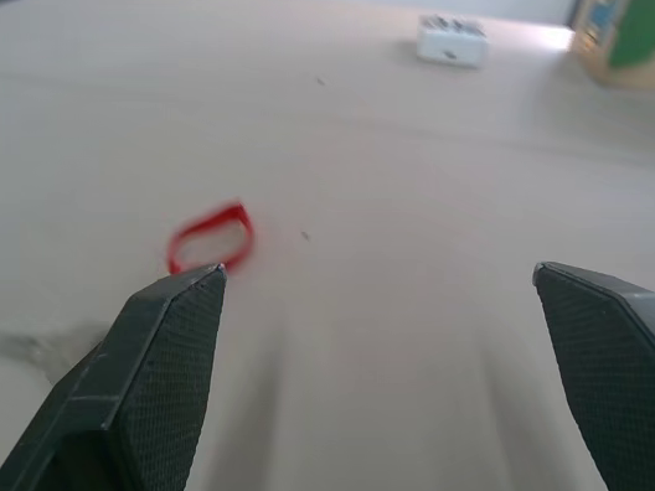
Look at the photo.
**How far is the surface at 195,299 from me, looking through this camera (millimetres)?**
86 mm.

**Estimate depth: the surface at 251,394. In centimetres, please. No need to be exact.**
14 cm.

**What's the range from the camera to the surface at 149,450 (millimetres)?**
64 mm.

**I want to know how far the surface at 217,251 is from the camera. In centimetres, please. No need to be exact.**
18 cm.

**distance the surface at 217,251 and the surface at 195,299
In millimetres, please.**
97 mm.

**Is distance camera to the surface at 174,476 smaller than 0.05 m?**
No.

